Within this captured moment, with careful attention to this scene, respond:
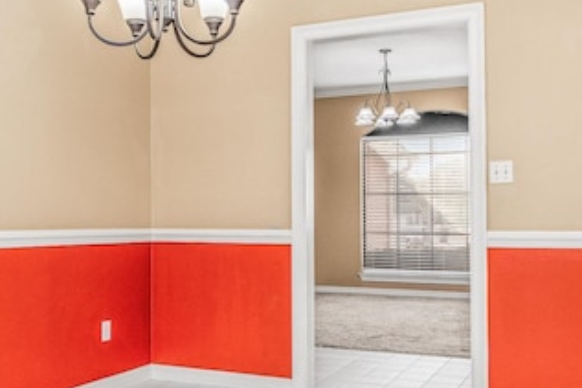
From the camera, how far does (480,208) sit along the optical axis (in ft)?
11.7

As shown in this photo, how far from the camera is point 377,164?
8.79 metres

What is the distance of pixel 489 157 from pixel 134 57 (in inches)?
86.6

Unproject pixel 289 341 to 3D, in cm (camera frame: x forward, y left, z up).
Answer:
(393, 1, -86)

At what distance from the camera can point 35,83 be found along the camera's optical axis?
348 centimetres

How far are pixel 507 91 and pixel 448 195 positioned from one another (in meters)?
5.01

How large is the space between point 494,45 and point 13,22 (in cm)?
242

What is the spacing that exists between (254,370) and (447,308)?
3.89 metres

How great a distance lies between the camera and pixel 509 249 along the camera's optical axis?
3.51m

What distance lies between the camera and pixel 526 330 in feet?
11.4

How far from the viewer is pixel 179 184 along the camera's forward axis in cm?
426

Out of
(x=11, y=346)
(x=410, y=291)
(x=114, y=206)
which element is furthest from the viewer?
(x=410, y=291)

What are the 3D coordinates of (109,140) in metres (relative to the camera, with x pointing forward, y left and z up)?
(3.98, 1.07, 0.31)

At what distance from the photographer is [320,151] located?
358 inches

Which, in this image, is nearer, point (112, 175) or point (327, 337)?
point (112, 175)

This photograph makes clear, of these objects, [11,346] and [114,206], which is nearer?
[11,346]

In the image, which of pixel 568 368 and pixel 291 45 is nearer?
pixel 568 368

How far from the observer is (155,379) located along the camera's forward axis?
4193mm

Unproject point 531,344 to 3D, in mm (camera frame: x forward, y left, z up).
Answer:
(3445, -1210, -763)

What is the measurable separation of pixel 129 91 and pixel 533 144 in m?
2.34

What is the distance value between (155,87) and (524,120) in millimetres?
2231

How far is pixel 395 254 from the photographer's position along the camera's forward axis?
8633 mm

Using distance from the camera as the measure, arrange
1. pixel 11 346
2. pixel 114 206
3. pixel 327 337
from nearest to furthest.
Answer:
pixel 11 346, pixel 114 206, pixel 327 337
